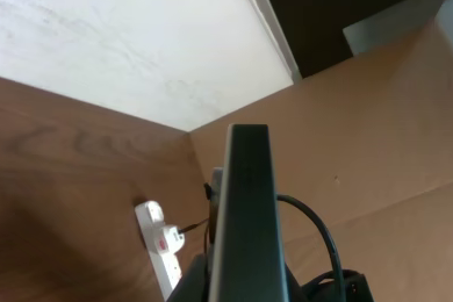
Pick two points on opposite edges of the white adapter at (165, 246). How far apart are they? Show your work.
Actual size ≈ 6.6 cm
Edges: (149, 252), (183, 241)
Size in the image = √((183 − 149)² + (252 − 241)²) = 36 px
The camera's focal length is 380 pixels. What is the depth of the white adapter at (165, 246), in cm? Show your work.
Depth = focal length × actual size ÷ size in the image = 380 × 6.6 ÷ 36 = 69.7 cm
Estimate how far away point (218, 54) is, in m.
0.726
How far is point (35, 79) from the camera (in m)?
0.574
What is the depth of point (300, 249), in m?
1.053
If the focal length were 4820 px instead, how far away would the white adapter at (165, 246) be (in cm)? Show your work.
Depth = focal length × actual size ÷ size in the image = 4820 × 6.6 ÷ 36 = 883.7 cm
